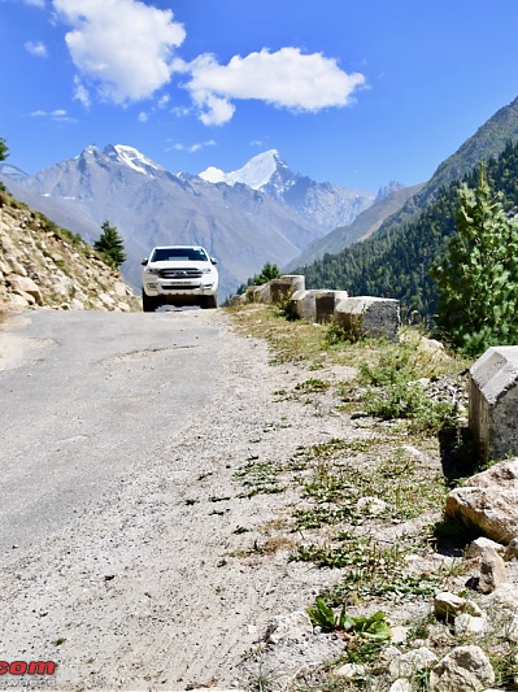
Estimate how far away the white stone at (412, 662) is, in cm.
291.2
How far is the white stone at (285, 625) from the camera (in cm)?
331.6
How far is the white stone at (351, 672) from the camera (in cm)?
291.4
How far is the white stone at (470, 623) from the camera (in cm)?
317.4
